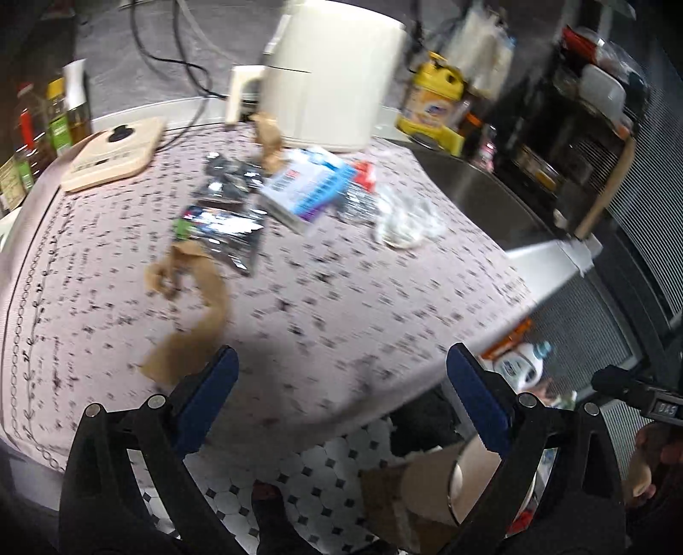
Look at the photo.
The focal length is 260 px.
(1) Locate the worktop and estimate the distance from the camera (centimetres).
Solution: (342, 299), 22 cm
